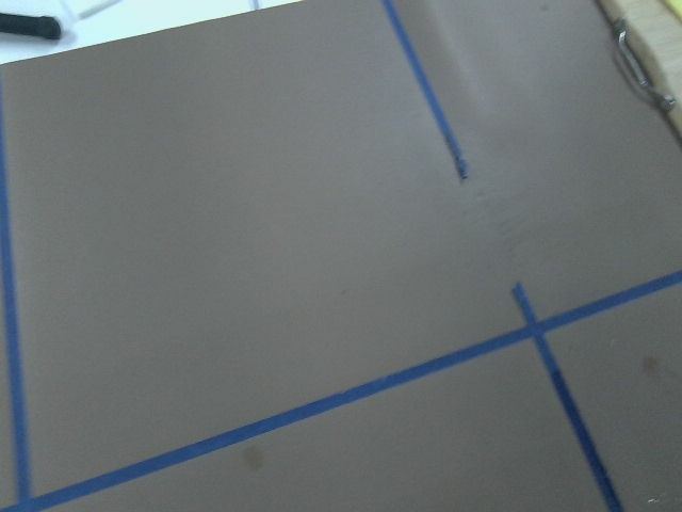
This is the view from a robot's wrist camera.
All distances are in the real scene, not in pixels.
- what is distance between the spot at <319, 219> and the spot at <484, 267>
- about 15.1 cm
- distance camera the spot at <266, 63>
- about 49.9 cm
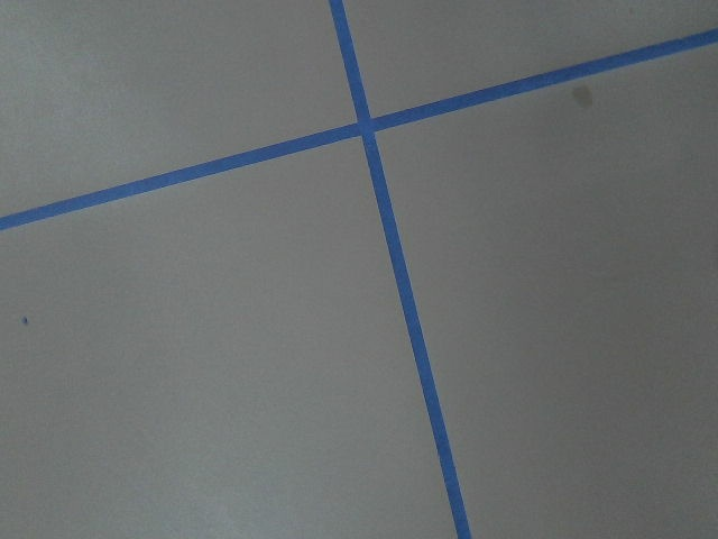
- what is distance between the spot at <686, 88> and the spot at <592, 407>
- about 24.1 cm
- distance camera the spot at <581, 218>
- about 38.3 cm
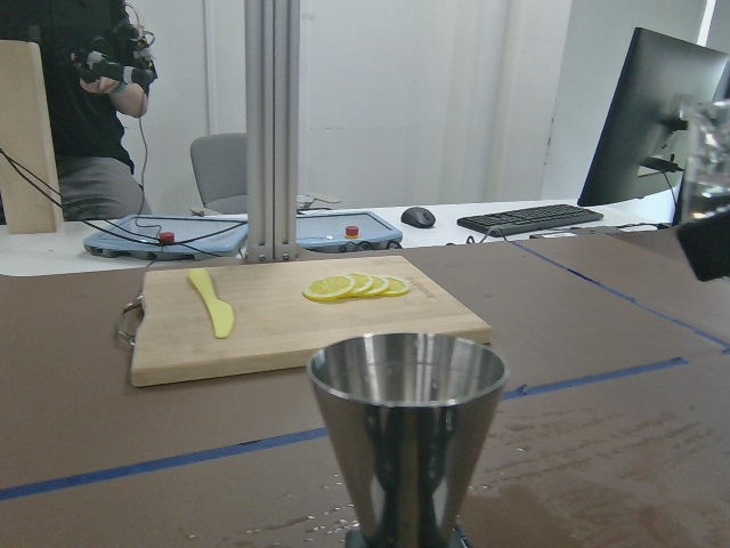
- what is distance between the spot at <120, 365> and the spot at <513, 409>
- about 33.4 cm
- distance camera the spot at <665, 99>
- about 104.5 cm
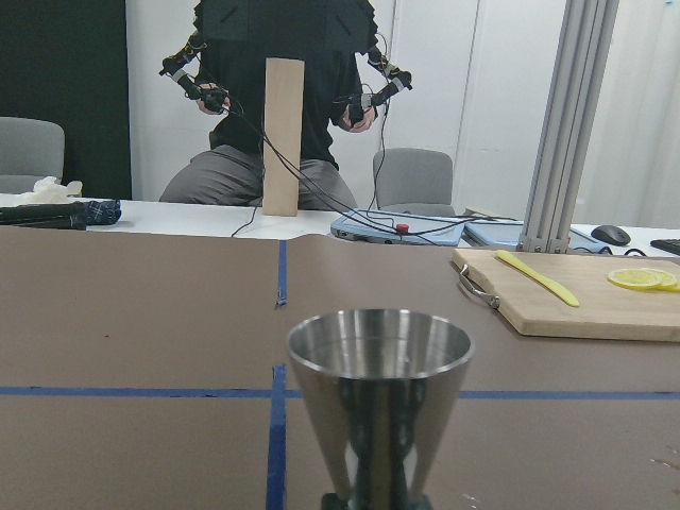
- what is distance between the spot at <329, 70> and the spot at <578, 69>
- about 102.8 cm
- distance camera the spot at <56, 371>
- about 35.9 cm
